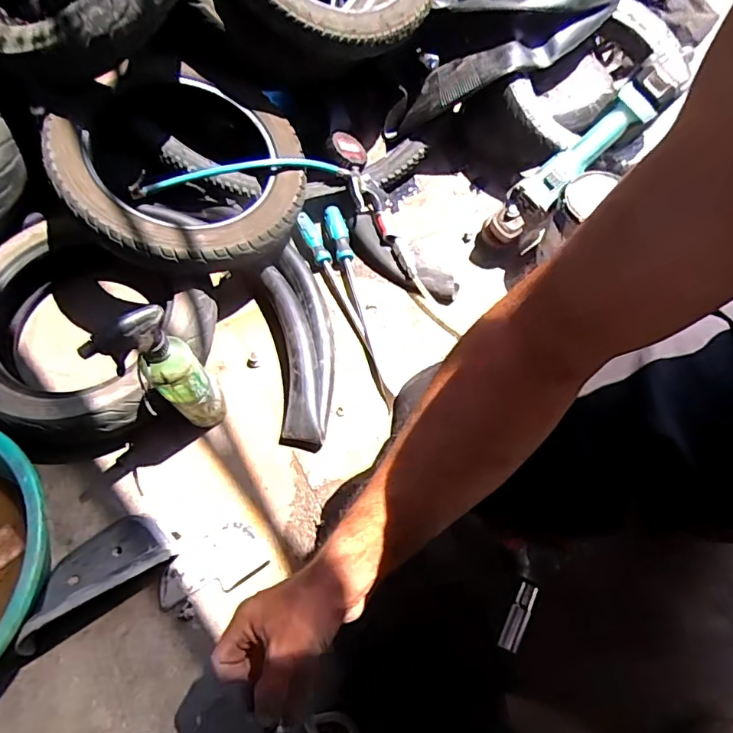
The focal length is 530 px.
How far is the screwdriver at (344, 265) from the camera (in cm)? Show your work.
Edges: (328, 207), (391, 394)
Physical span across the view ≈ 30.9 cm
Span in pixels = √((391 - 328)² + (394 - 207)²) = 197 px
Depth = focal length × physical span / span in pixels = 530 × 30.9 / 197 = 83.1 cm
